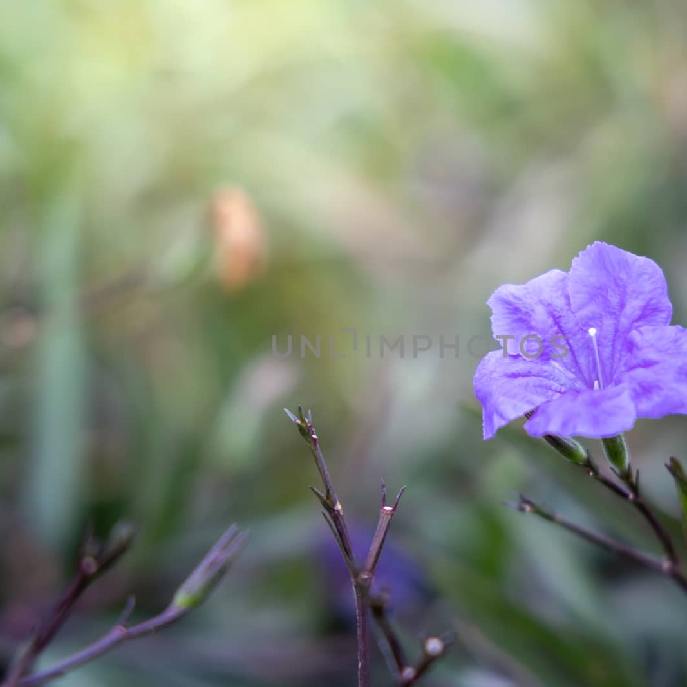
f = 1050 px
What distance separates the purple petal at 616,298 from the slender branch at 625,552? 5.4 cm.
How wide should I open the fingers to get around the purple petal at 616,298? 1.7 cm.
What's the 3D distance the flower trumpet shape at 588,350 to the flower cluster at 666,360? 2.2 cm.
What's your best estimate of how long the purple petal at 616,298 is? 2.4 cm.
